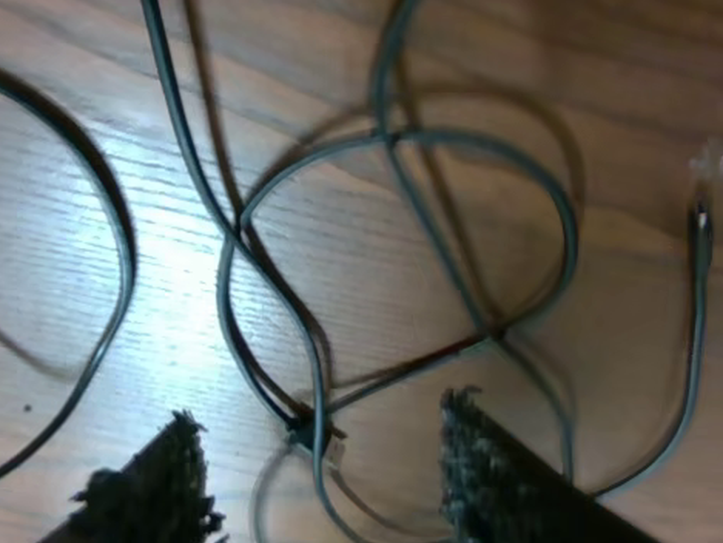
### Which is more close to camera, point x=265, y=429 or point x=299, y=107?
point x=299, y=107

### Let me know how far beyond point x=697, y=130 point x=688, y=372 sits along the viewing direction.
2.8 inches

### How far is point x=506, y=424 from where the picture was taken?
10.5 inches

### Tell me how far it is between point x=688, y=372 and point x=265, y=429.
8.1 inches

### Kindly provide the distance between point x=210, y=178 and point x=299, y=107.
1.6 inches

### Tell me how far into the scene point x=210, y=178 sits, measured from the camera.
6.8 inches

